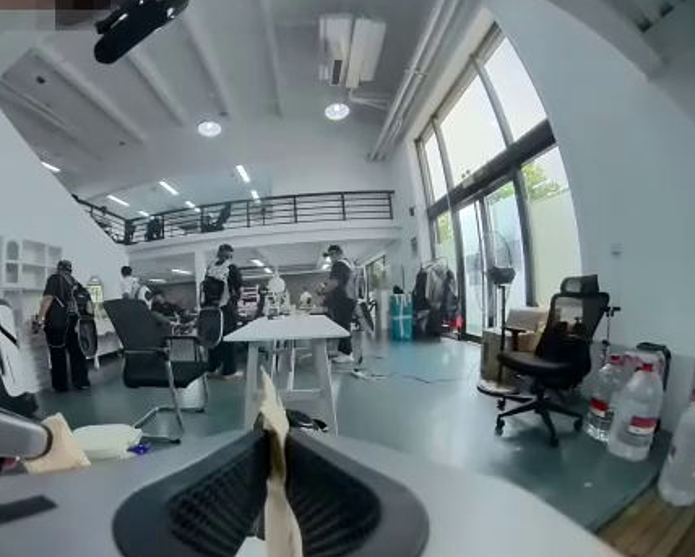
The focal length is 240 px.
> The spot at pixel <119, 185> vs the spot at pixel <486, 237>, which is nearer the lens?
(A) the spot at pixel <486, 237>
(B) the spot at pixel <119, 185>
A
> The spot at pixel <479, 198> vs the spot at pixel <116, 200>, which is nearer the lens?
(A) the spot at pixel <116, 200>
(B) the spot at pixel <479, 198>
B
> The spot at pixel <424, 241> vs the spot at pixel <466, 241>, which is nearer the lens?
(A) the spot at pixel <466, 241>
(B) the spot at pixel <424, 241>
A
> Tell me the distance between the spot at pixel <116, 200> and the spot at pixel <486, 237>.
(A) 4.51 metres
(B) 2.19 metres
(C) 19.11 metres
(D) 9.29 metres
D
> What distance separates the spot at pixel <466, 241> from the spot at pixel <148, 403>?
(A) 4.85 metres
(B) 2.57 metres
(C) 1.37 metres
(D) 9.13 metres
A
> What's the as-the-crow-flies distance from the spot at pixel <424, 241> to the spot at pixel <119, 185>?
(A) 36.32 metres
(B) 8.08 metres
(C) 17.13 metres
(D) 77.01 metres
B
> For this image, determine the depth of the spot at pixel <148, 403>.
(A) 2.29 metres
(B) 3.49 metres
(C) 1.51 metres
C
